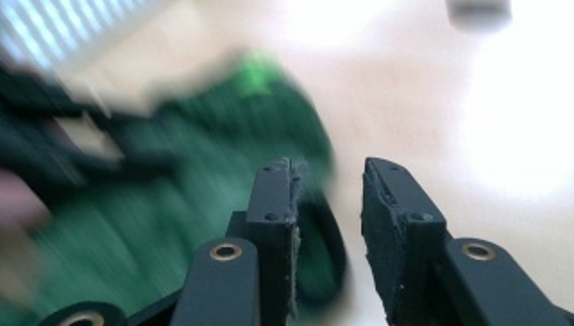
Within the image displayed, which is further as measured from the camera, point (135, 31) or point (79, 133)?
point (135, 31)

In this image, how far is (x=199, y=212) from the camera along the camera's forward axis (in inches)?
8.21

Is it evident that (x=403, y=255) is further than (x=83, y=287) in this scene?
No

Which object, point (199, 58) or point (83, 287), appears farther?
point (199, 58)

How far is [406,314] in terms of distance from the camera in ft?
0.259

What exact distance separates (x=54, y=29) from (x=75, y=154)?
0.215m

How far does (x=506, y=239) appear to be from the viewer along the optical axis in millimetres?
179

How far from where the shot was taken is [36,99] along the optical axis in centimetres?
20.7

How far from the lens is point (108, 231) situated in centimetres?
20.4

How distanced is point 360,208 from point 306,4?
25.3cm

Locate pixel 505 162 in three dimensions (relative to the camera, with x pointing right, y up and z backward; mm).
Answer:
(120, 0, -210)

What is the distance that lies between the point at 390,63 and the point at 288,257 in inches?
9.66

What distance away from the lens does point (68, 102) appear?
0.220 m

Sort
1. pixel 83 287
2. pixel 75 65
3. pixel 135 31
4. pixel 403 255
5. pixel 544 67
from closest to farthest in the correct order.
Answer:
pixel 403 255
pixel 83 287
pixel 544 67
pixel 75 65
pixel 135 31

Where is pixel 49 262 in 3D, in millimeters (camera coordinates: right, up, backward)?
(-124, -52, -205)

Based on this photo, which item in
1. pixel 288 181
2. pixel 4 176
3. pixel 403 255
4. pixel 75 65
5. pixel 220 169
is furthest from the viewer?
pixel 75 65

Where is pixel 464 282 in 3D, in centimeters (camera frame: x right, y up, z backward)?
(2.9, -1.9, -6.1)

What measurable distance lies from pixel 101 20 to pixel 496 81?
343 millimetres

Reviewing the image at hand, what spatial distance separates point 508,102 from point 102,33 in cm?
35.1

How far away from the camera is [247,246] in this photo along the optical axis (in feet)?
0.235

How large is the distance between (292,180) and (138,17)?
0.376 meters

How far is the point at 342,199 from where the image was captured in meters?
0.212

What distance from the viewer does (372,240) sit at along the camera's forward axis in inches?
3.75
